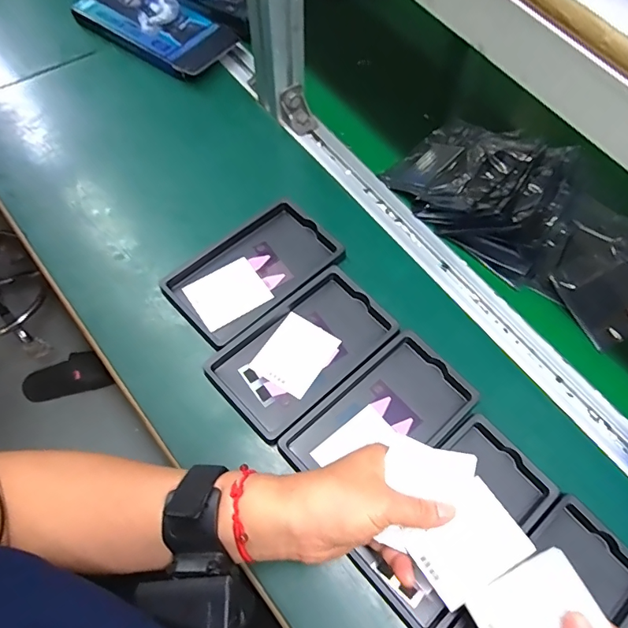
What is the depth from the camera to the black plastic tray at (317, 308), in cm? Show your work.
Edges: (236, 409), (365, 293)
Real span across the line of sight ≈ 15.6 cm
Apparent span = sqrt((365 - 236)^2 + (409 - 293)^2) = 173 px
Focal length ≈ 450 px
Distance from the camera = focal length * real span / apparent span = 450 * 15.6 / 173 = 40.6 cm
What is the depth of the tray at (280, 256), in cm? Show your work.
Edges: (186, 319), (315, 223)
Real span across the line of sight ≈ 15.6 cm
Apparent span = sqrt((315 - 186)^2 + (319 - 223)^2) = 161 px
Distance from the camera = focal length * real span / apparent span = 450 * 15.6 / 161 = 43.6 cm
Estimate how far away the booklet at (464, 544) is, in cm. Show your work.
Edges: (425, 577), (508, 512)
Real span across the line of sight ≈ 6.9 cm
Apparent span = sqrt((508 - 425)^2 + (577 - 512)^2) = 105 px
Distance from the camera = focal length * real span / apparent span = 450 * 6.9 / 105 = 29.6 cm
